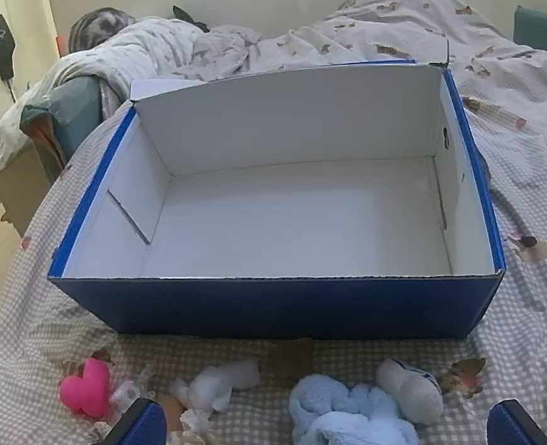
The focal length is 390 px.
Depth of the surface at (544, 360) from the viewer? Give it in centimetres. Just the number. 22.6
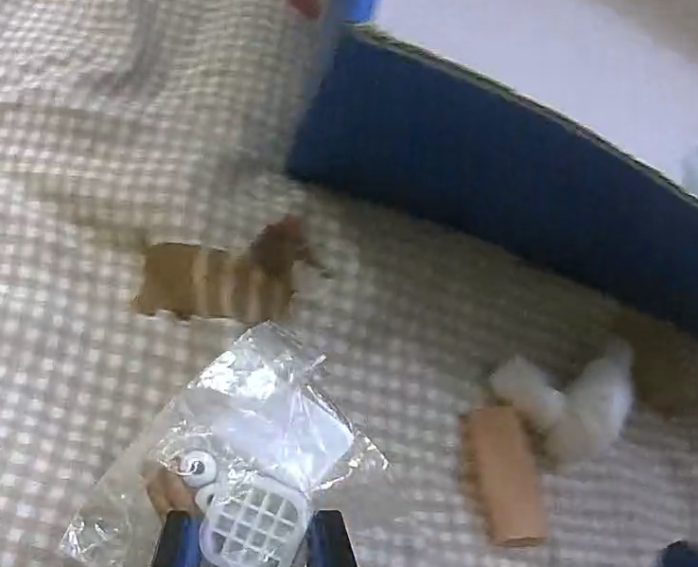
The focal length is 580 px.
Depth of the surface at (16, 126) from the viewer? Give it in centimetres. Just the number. 19.7
